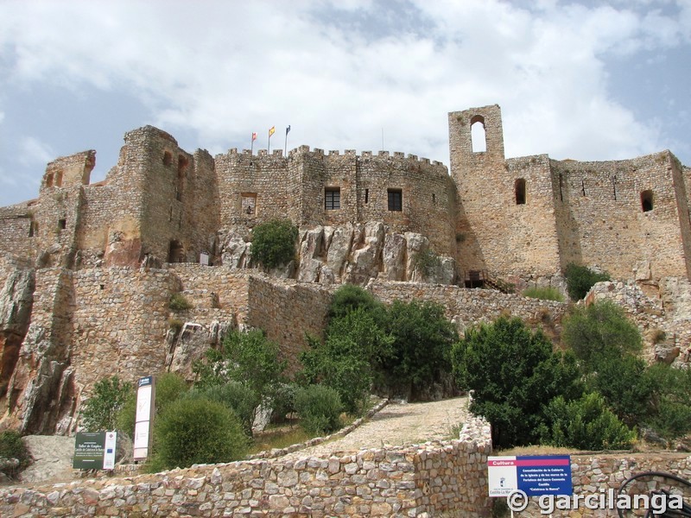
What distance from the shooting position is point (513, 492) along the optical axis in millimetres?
12891

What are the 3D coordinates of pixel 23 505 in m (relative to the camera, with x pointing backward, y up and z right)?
(-12.92, -4.27, -5.57)

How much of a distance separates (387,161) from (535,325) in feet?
45.8

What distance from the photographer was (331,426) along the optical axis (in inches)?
707

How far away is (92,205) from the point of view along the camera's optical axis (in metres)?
36.0

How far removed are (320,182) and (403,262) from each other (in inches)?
256

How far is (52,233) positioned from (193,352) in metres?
16.9

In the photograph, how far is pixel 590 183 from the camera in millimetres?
43344

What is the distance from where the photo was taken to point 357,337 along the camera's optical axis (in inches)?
913

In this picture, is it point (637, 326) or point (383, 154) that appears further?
point (383, 154)

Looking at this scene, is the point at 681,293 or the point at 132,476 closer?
the point at 132,476

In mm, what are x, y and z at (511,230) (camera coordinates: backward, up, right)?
(-42219, 1589, 9412)

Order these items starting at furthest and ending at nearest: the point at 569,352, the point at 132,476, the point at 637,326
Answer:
the point at 637,326
the point at 569,352
the point at 132,476

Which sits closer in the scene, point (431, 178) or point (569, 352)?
point (569, 352)

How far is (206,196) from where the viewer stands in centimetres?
3925

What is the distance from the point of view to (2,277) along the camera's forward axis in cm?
2645

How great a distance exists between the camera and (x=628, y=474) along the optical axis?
1398 centimetres

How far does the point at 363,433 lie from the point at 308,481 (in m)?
5.10

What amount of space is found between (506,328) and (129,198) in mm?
21353

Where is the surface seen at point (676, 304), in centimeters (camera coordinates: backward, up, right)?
(-3431, -209, 1524)

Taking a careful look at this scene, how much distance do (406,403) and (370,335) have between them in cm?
265

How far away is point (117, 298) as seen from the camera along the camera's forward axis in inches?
953

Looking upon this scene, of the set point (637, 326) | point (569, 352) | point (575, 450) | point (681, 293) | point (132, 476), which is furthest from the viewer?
point (681, 293)
